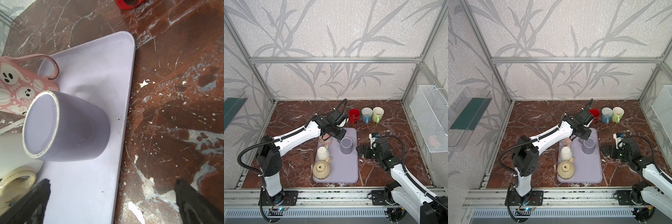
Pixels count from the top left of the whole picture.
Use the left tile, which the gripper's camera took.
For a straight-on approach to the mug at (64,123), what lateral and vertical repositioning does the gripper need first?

Left by 1.8 inches, then up by 0.7 inches

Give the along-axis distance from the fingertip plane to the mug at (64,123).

2.0 inches

